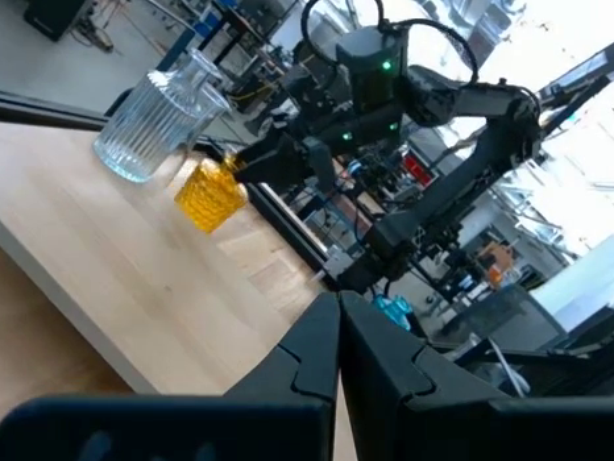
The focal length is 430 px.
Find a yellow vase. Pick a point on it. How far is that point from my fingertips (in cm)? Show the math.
Where the fingertips would meet: pixel (342, 312), depth ≈ 11.0 cm
Yellow vase: pixel (211, 196), depth ≈ 51.1 cm
Forward = object depth − fingertip depth = 51.1 − 11.0 = 40.1 cm
Right of the fingertips ≈ -11.9 cm
Down from the fingertips ≈ -6.8 cm
Straight-line distance = √(forward² + right² + down²) = √(40.1² + (-11.9)² + (-6.8)²) = 42.4 cm
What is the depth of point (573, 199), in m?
3.732
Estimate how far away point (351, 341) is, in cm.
8.4
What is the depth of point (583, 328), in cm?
353.9
